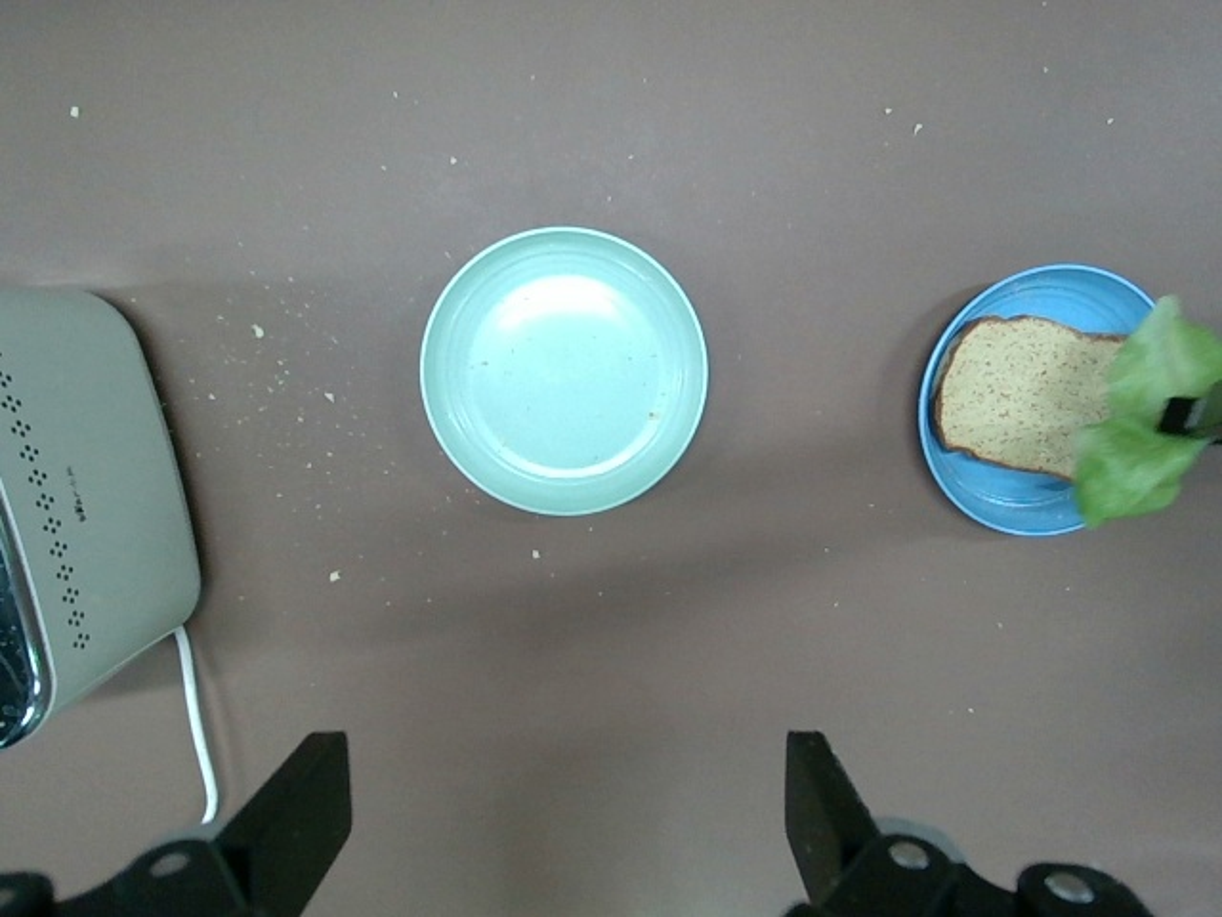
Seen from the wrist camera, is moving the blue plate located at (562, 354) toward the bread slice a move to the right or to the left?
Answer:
right
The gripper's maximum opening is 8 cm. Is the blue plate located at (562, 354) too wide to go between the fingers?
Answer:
yes
